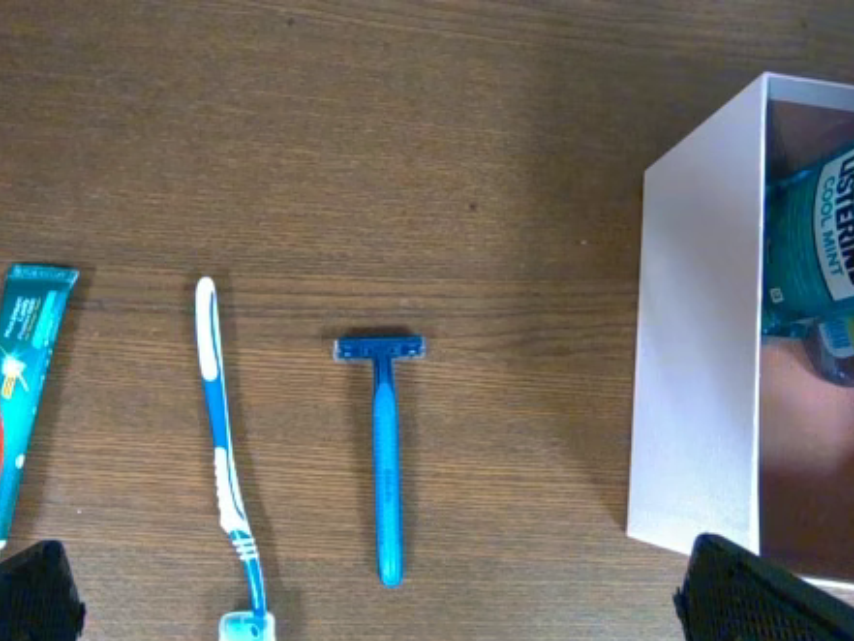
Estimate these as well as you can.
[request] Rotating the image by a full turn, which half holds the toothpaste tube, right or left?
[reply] Left.
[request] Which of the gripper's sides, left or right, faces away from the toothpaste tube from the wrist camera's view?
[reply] Right.
